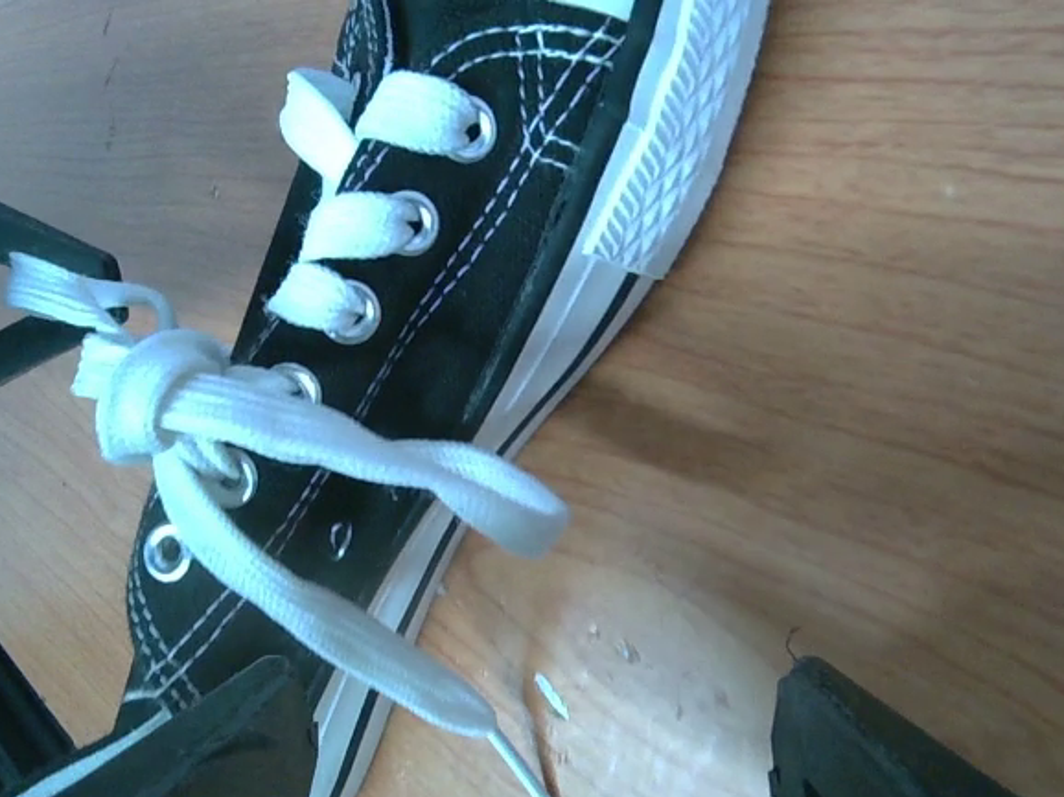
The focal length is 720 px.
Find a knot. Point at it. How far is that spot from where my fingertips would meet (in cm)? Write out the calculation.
Where the fingertips would meet: at (538, 696), depth ≈ 9.5 cm
Knot: at (131, 381), depth ≈ 9.9 cm
Forward = object depth - fingertip depth = 9.9 - 9.5 = 0.4 cm
Right of the fingertips ≈ -5.6 cm
Down from the fingertips ≈ -4.2 cm
Distance = √(forward² + right² + down²) = √(0.4² + (-5.6)² + (-4.2)²) = 7.0 cm
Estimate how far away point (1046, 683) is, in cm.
9.6
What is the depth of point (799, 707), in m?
0.082
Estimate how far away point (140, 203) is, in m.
0.263
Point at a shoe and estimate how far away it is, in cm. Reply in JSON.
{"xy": [512, 161], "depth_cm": 11.2}
